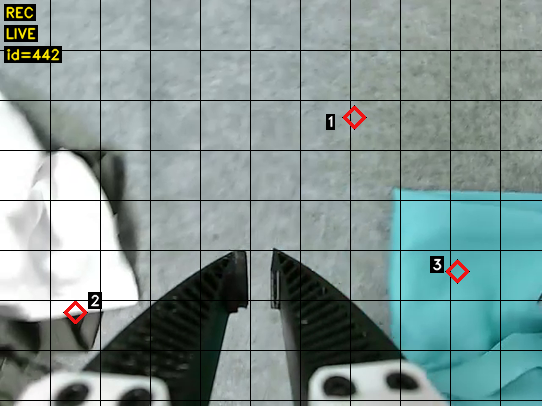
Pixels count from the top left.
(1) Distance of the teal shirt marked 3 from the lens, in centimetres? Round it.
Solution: 27
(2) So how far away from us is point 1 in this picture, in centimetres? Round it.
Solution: 27
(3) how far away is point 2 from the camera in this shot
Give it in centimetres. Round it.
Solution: 27
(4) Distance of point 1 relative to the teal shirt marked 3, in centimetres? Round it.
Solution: 13
